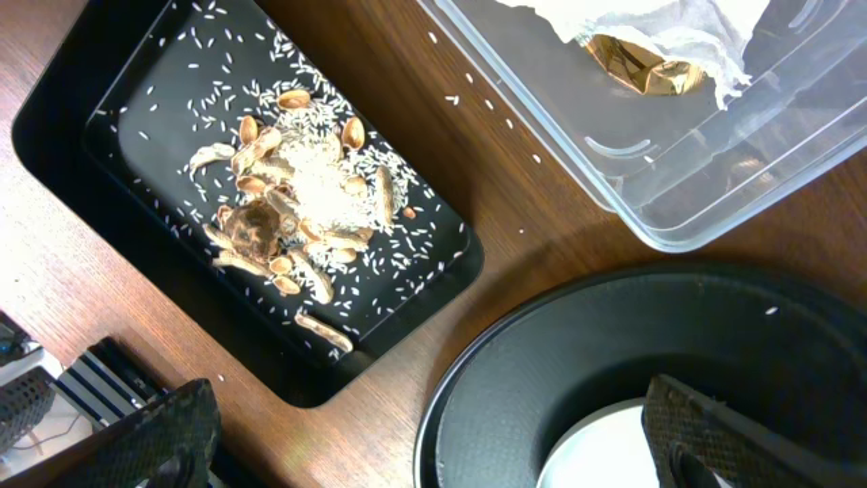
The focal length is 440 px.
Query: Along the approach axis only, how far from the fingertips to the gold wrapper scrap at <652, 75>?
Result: 0.179 meters
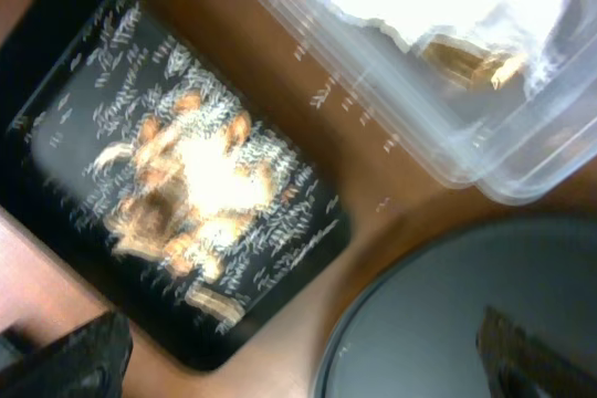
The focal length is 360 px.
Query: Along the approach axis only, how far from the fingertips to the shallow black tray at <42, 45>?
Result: 0.225 meters
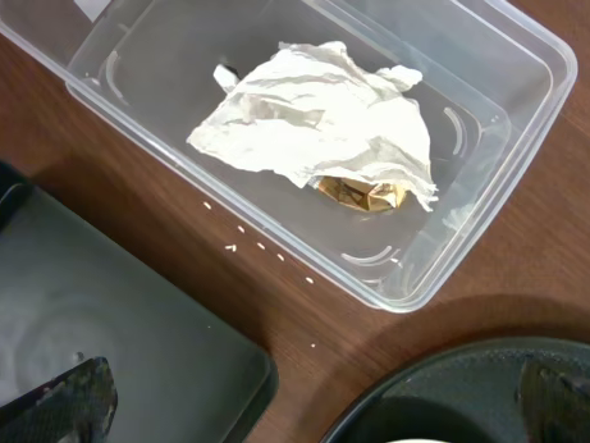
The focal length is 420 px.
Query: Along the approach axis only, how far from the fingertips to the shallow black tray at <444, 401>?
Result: 0.153 meters
